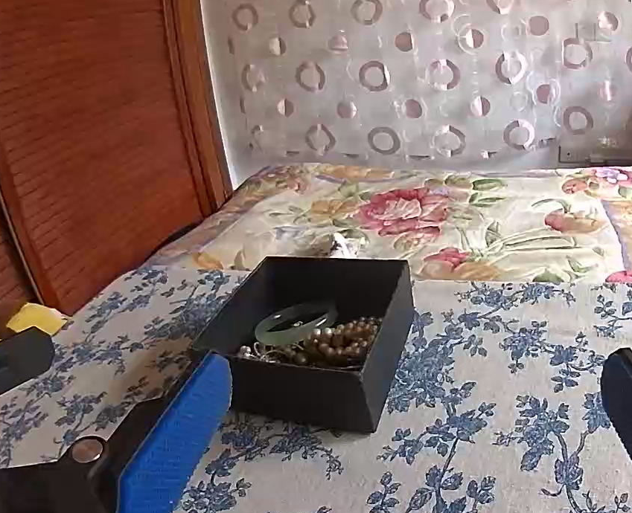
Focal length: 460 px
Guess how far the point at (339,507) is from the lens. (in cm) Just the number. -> 23.8
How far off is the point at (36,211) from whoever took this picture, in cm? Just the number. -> 90.8
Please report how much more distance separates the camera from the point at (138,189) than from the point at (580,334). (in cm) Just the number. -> 93.6
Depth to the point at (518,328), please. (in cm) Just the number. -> 33.3
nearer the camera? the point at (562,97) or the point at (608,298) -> point at (608,298)
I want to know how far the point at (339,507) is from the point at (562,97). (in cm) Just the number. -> 207.7
